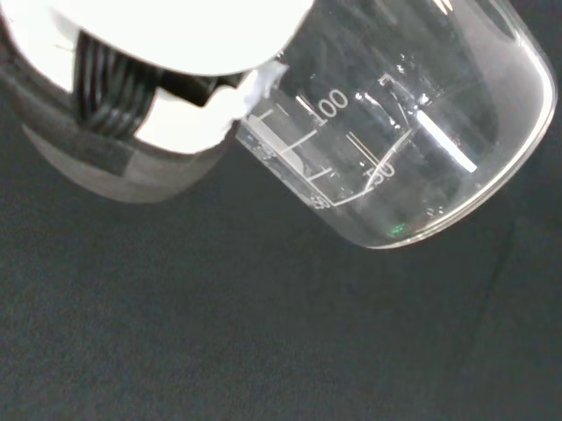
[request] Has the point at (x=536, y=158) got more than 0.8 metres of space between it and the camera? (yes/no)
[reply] no
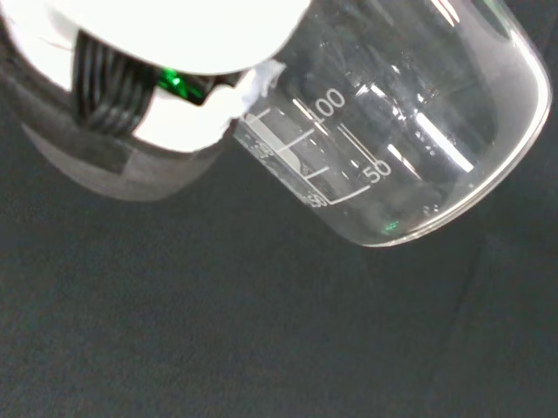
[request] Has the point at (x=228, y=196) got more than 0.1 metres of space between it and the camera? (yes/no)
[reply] yes
